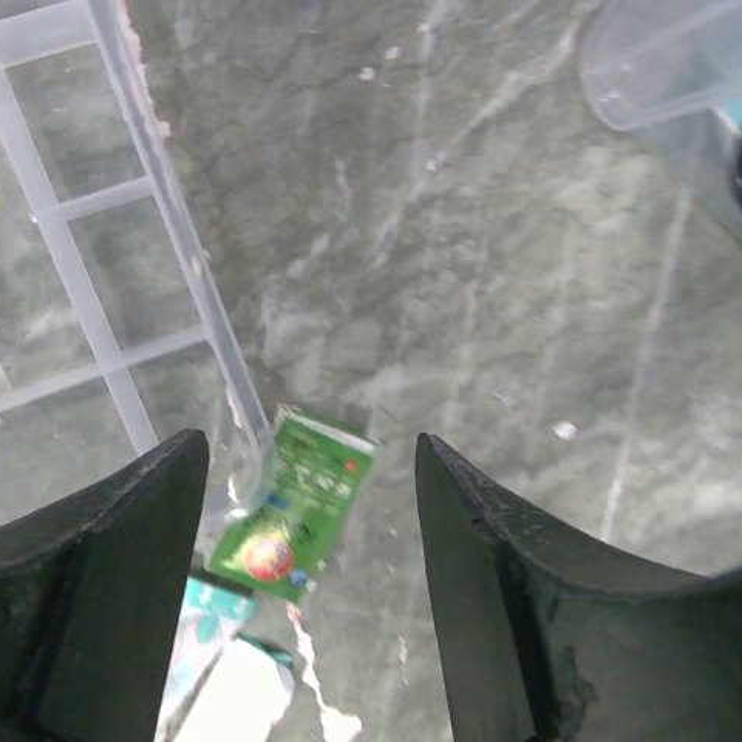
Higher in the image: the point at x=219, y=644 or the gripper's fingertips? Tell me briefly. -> The gripper's fingertips are higher in the image.
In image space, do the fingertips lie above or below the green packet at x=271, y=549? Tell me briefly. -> In the photo, the fingertips are above the green packet at x=271, y=549.
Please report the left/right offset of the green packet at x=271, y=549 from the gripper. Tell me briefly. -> Around 21 mm left.
